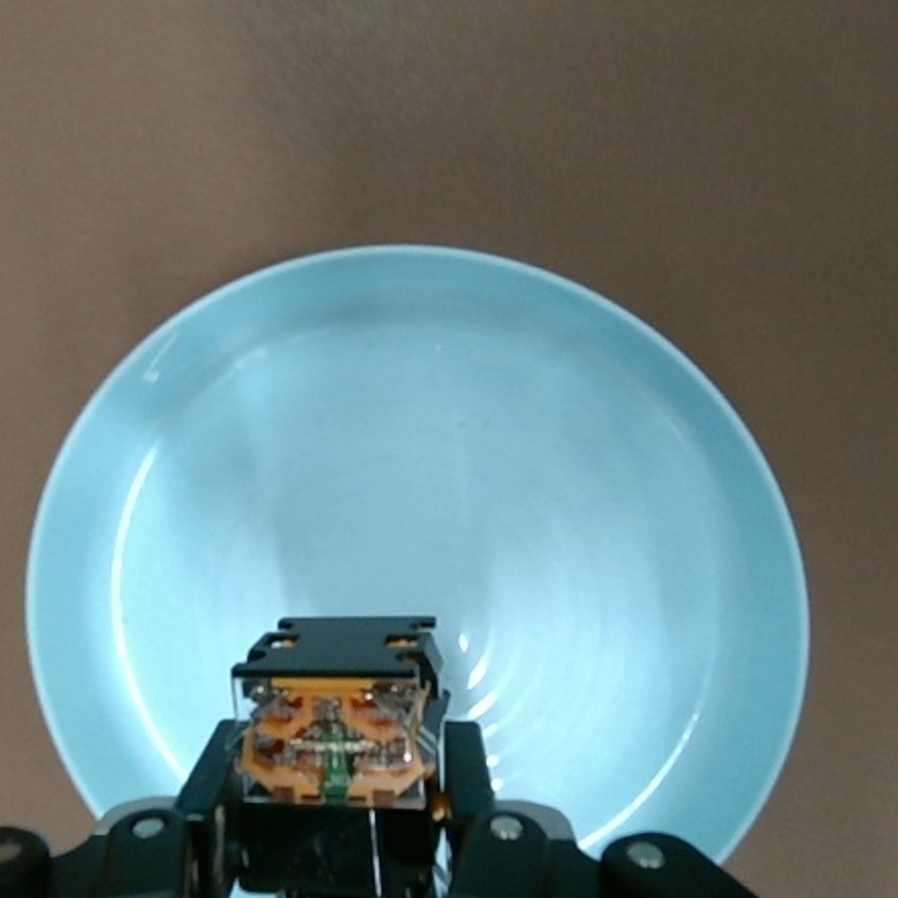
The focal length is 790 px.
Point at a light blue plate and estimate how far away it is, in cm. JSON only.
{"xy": [378, 430], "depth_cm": 19.2}
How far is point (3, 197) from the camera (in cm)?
19.8
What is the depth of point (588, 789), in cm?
20.4
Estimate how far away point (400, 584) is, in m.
0.199
